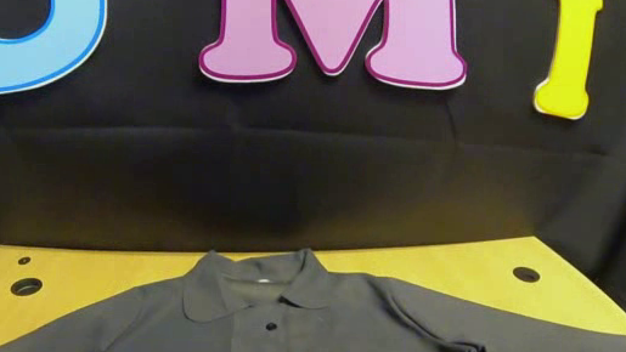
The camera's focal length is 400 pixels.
Does the surface at (x=325, y=180) fall at a range of less than 300 millimeters from the camera?
no
Give me the depth of the surface at (x=90, y=164). Give it in millimetres.
about 482 millimeters
how far away is the surface at (x=289, y=346) from the camera in this shot
Give it in millimetres.
about 412 millimeters
Which one is more in the foreground, the surface at (x=263, y=265) or the surface at (x=136, y=148)?
the surface at (x=136, y=148)
Tell me the distance from the camera to the surface at (x=174, y=251). Give it in millimetres.
about 605 millimeters
What distance is the surface at (x=268, y=106) from the camera at? Give it in millimetres.
about 486 millimeters
